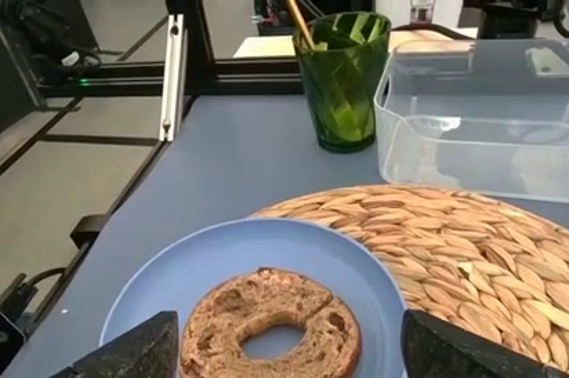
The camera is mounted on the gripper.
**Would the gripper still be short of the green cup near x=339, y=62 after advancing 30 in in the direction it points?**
no

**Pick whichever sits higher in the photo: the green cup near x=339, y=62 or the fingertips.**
the green cup near x=339, y=62

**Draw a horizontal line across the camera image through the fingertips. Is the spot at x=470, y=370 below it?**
yes

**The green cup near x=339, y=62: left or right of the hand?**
right

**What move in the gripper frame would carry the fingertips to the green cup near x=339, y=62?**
2.9 in right, 2.9 in up, 13.2 in forward

